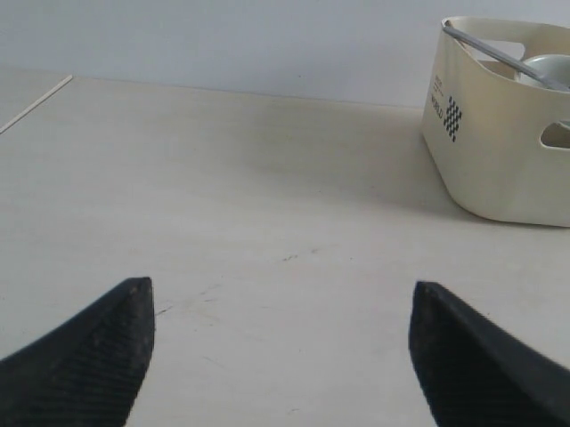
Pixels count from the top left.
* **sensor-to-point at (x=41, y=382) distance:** 3 inches
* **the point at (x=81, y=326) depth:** 3 inches
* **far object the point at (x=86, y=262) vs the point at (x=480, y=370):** the point at (x=86, y=262)
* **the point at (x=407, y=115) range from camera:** 25 inches
